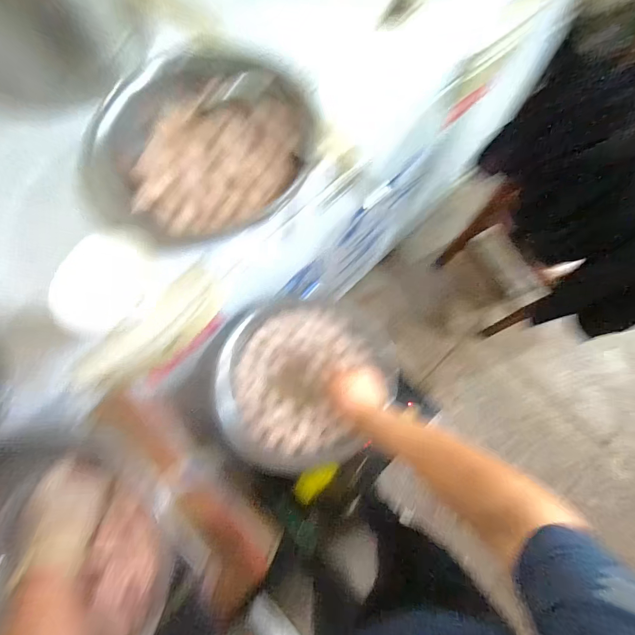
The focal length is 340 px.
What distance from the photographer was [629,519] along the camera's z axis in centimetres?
123.9

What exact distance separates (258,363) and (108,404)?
262mm

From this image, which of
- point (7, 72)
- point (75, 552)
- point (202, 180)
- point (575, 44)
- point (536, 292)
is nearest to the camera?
point (75, 552)

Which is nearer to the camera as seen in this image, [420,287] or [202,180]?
[202,180]

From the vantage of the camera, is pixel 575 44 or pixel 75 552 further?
pixel 575 44

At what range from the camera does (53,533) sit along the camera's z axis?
0.385 meters

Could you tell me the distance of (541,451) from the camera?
4.267 feet

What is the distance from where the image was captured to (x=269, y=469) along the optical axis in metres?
0.646

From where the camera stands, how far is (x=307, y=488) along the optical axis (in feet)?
2.237

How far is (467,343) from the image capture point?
4.636 feet

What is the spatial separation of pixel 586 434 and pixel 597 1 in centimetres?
186.7

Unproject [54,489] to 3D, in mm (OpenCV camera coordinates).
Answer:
(-316, 207, 411)

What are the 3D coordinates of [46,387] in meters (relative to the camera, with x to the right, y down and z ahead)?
(-0.400, 0.104, 0.505)

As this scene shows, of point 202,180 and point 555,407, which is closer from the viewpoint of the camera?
point 202,180

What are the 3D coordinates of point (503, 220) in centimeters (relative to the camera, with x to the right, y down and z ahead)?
(67.4, -35.3, 124.1)

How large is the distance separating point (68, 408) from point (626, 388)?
5.853 feet

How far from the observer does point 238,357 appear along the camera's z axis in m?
0.681

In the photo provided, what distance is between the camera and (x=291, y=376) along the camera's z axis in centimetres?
68.2

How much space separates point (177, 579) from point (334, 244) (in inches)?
28.69

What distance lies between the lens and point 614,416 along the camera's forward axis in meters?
1.319

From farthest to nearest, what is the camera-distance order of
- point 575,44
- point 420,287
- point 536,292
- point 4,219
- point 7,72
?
point 575,44 → point 420,287 → point 536,292 → point 7,72 → point 4,219

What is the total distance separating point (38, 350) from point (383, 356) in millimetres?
577

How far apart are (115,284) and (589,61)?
2361 millimetres
